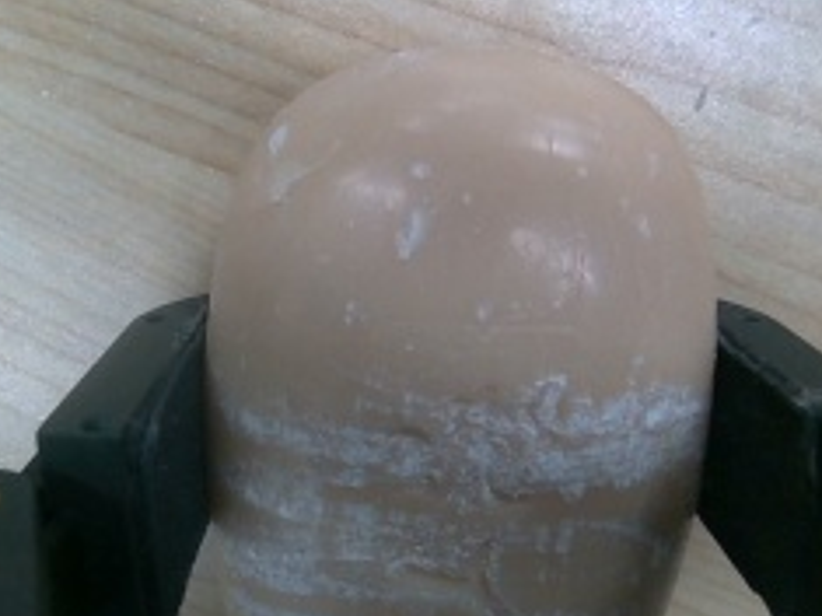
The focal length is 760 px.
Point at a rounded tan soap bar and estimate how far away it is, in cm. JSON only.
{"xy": [463, 281], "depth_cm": 6.6}
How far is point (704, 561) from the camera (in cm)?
11.2
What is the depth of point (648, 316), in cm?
7.0
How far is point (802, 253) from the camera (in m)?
0.10
